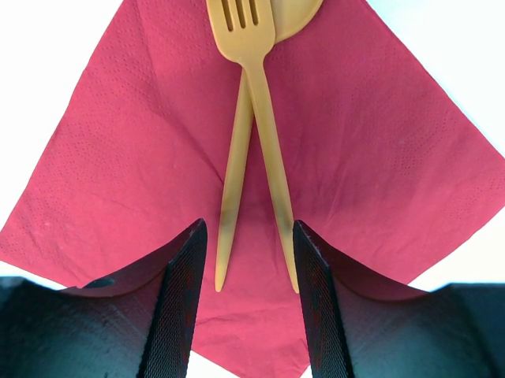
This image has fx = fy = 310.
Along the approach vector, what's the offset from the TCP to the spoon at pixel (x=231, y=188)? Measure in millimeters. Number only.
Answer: 12
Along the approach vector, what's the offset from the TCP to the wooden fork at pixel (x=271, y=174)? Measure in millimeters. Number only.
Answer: 12
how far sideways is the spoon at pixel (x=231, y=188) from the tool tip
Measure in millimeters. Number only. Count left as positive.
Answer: +8
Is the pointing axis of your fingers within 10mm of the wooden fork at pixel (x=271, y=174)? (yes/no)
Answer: No.
